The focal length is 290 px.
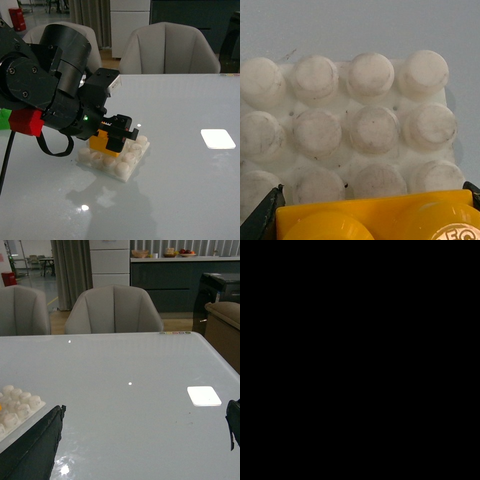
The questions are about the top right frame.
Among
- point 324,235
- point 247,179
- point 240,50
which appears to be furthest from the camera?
point 240,50

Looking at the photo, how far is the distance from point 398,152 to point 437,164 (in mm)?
22

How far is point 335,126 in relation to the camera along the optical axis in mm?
154

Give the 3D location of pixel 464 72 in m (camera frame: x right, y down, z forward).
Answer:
(0.070, -0.032, 0.199)

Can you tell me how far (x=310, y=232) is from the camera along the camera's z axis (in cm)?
6.9

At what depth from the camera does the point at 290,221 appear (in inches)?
3.12

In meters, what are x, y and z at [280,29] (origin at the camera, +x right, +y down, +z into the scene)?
(-0.055, -0.063, 0.196)

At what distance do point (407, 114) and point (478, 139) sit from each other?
0.056 metres

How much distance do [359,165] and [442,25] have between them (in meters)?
0.119

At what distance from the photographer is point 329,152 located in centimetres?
15.2

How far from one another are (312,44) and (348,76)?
0.048 m

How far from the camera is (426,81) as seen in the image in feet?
0.535

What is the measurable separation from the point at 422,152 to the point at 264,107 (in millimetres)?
92

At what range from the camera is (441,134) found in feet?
0.510

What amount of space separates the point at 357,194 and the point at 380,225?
0.068 meters

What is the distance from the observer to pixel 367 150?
6.04 inches

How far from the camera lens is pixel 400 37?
0.201 m

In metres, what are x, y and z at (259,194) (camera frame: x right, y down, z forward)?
(-0.051, 0.038, 0.143)

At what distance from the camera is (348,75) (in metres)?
0.164

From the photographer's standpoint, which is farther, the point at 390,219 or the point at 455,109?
the point at 455,109

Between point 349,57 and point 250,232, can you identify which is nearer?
point 250,232

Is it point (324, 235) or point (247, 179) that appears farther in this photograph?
point (247, 179)

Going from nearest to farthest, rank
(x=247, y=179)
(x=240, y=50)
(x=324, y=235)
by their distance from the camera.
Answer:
1. (x=324, y=235)
2. (x=247, y=179)
3. (x=240, y=50)
